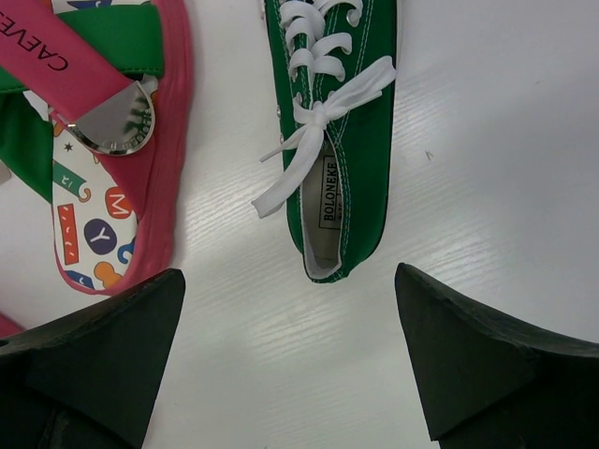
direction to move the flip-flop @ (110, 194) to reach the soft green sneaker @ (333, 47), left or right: right
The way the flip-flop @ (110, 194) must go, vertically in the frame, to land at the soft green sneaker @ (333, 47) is up.
